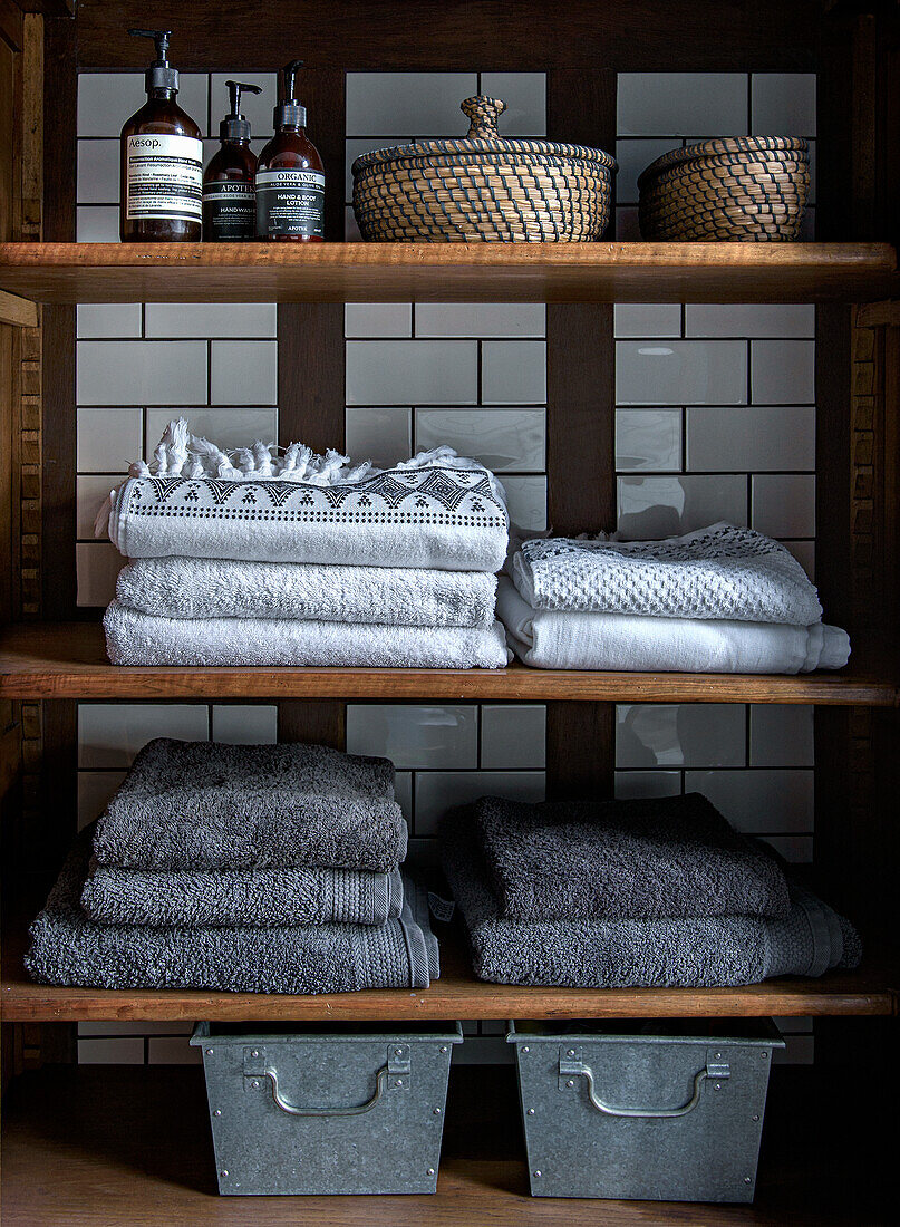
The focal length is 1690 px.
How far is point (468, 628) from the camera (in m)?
1.732
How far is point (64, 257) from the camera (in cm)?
167.5
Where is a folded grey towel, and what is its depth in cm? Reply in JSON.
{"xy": [637, 939], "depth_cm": 169.2}
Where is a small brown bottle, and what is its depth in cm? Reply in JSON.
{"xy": [161, 160], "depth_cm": 167.8}
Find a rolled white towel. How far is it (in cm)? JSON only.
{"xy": [664, 640], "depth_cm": 171.9}
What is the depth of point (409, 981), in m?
1.666
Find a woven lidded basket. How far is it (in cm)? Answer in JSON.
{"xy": [483, 186], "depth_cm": 170.4}
